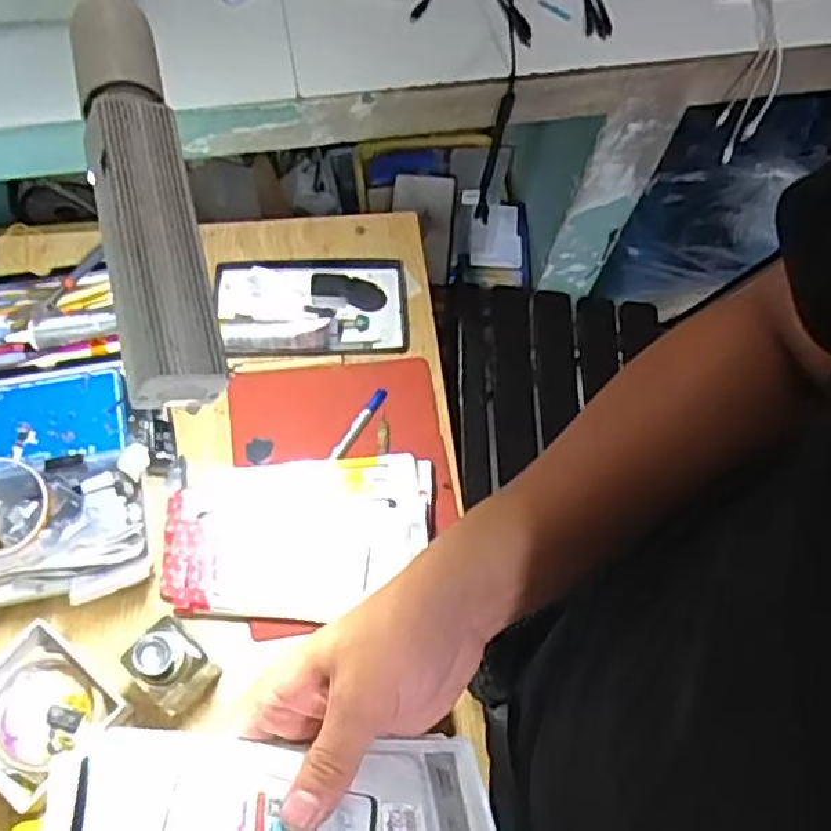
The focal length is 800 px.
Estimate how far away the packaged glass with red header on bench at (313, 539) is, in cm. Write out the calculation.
Edges: (161, 558), (429, 536)
True size ≈ 23.5 cm
Size in the image = √((429 - 161)² + (558 - 536)²) = 269 px
Depth = focal length · true size / size in the image = 800 · 23.5 / 269 = 69.9 cm
